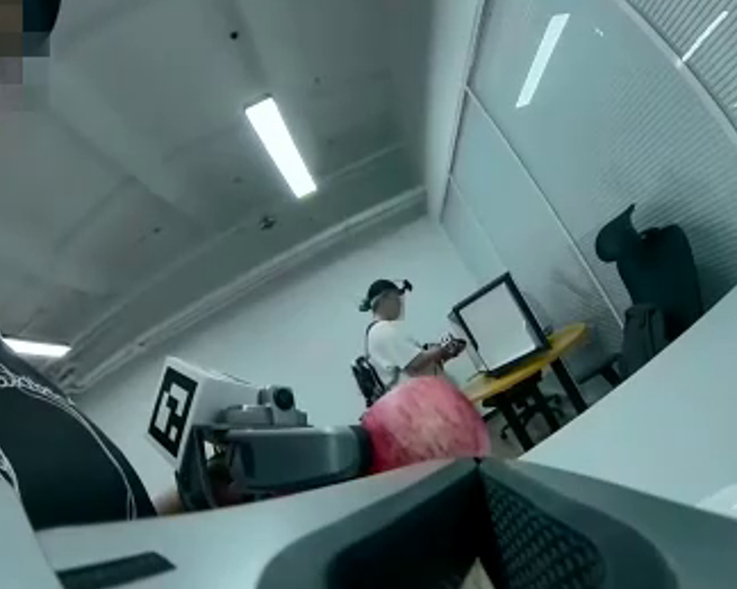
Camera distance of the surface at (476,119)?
214.0 centimeters
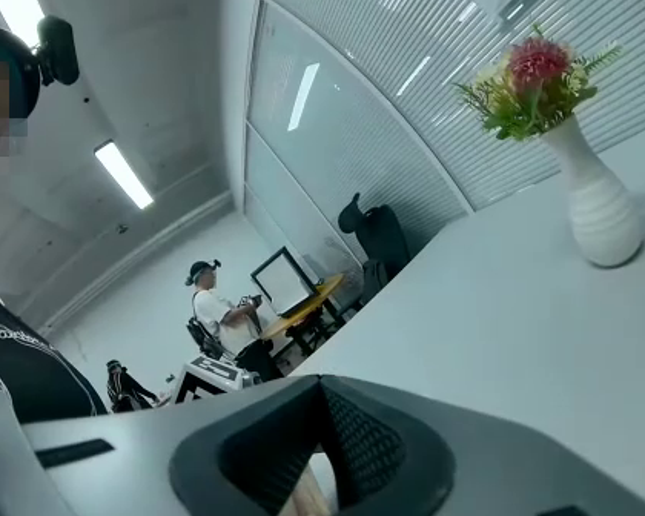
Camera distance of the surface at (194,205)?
395.5 centimeters
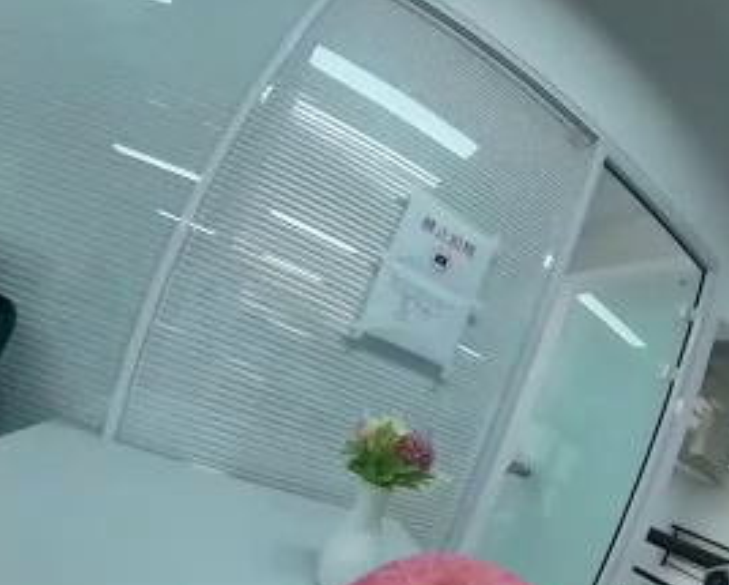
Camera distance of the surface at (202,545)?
60.1 centimeters
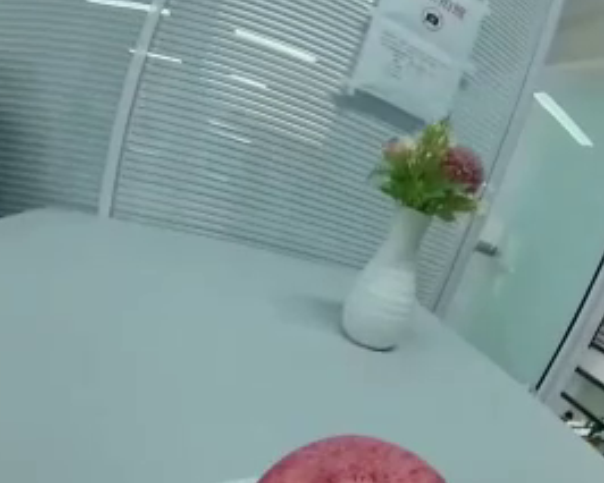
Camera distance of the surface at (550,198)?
135.2 centimeters
